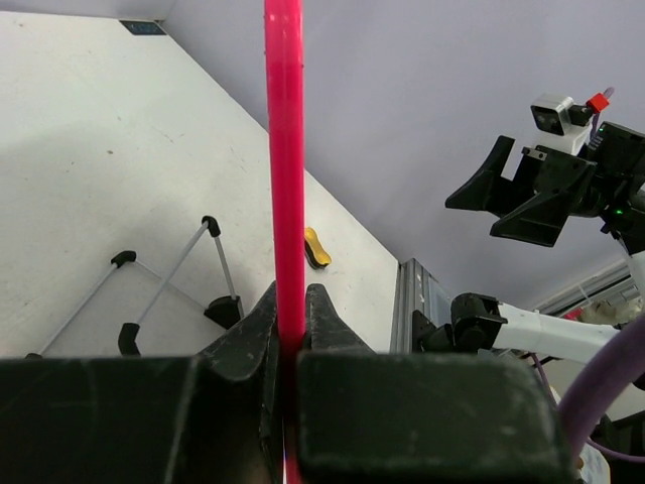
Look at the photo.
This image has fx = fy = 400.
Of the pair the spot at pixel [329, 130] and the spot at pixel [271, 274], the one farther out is the spot at pixel [329, 130].
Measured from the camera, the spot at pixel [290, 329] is 9 cm away.
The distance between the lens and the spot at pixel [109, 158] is 46 cm.
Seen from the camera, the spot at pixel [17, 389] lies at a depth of 3 cm.
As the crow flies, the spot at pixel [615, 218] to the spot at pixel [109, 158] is 63 cm.
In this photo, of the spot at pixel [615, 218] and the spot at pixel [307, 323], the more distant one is the spot at pixel [615, 218].
